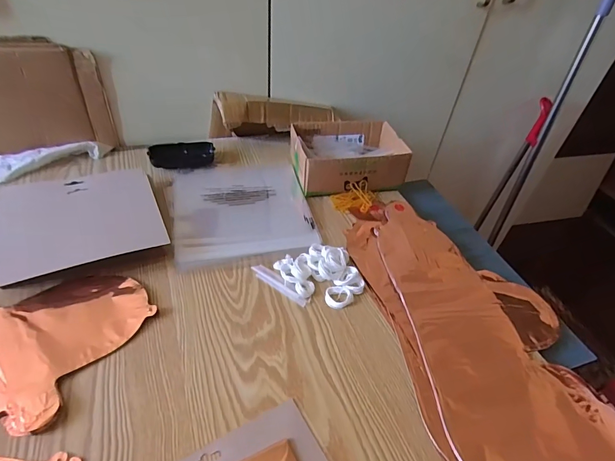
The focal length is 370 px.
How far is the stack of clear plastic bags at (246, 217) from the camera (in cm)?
59.7
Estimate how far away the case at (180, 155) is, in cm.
66.0
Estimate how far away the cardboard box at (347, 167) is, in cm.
67.1
